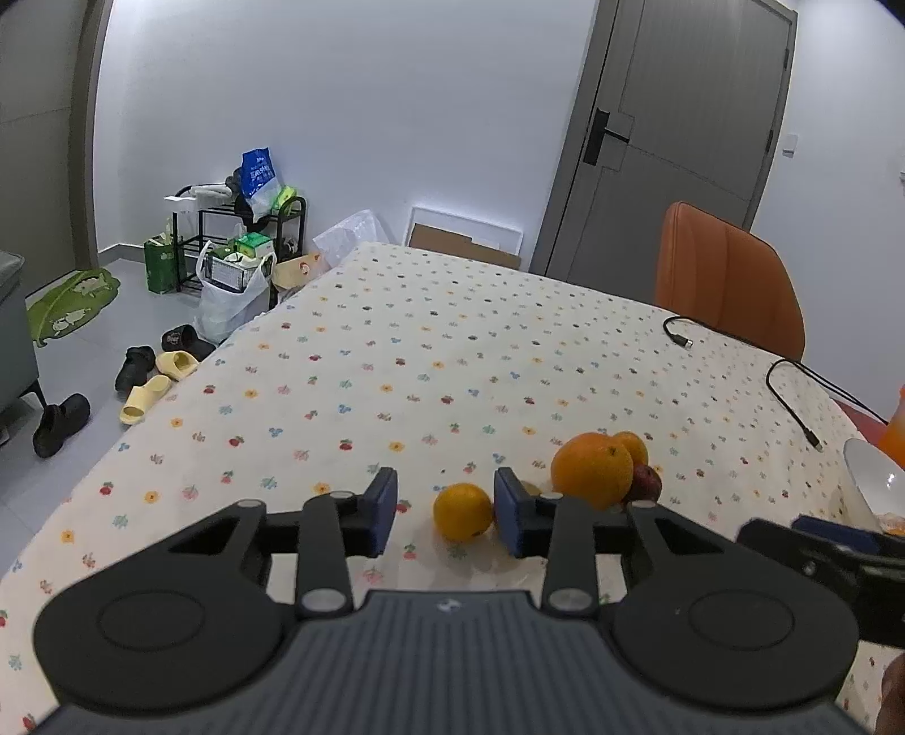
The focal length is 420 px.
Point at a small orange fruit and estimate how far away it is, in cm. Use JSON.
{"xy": [463, 509], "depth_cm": 16.4}
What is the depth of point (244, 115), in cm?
142.9
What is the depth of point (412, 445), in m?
0.217
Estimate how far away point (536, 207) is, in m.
1.530
